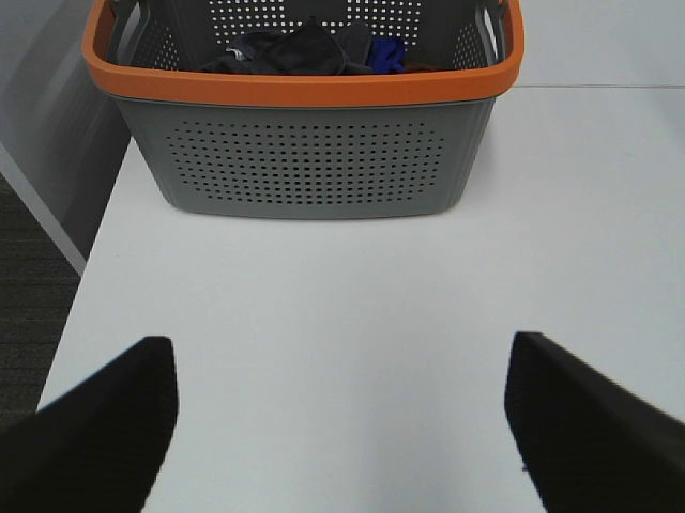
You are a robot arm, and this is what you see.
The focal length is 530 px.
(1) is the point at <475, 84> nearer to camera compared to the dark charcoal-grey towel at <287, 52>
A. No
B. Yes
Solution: B.
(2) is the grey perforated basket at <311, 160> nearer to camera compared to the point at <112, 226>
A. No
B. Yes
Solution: B.
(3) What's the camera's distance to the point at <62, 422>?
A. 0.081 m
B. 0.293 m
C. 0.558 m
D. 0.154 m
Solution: A.
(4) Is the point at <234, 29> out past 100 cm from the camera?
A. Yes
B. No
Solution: B.
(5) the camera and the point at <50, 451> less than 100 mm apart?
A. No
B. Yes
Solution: B.
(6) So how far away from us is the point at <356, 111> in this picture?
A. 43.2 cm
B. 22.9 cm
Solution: A.
